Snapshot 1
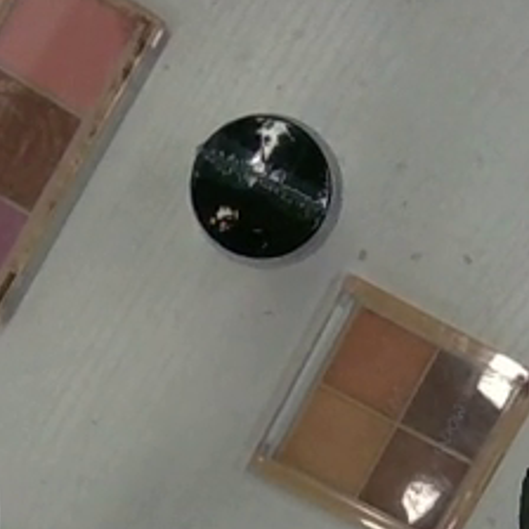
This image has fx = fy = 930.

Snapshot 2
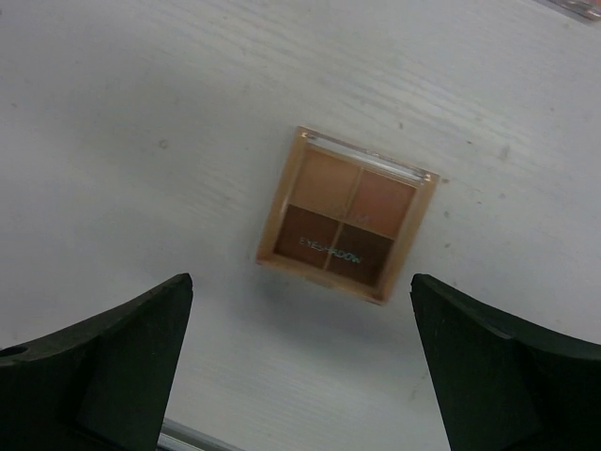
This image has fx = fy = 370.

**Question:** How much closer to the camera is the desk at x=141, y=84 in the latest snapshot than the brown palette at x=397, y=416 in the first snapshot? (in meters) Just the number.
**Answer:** 0.109

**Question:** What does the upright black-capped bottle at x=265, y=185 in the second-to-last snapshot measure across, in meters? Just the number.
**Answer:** 0.031

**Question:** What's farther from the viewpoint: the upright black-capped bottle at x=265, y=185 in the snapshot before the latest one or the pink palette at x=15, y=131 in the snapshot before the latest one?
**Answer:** pink palette

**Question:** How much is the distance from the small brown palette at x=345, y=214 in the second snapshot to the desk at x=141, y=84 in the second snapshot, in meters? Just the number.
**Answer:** 0.113

